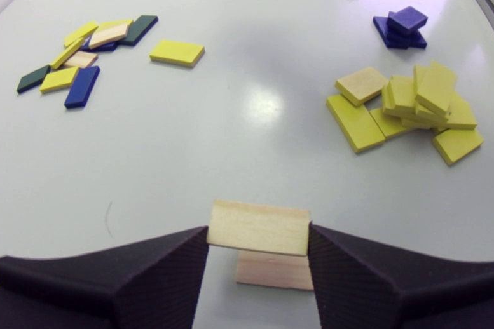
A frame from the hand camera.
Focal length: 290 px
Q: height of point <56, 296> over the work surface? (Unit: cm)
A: 9.4cm
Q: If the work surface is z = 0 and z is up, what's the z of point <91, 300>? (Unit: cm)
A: 9.4cm
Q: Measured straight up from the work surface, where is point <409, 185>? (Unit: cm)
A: 0.0cm
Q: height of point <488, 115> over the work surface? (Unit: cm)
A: 0.0cm
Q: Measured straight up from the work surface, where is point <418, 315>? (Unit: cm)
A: 8.7cm
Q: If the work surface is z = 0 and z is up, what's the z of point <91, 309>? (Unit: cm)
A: 9.2cm
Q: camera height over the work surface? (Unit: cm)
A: 14.7cm
